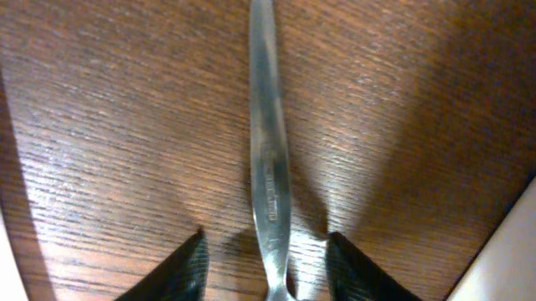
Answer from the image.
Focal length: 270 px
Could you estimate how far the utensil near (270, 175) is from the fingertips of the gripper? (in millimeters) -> 28 millimeters.
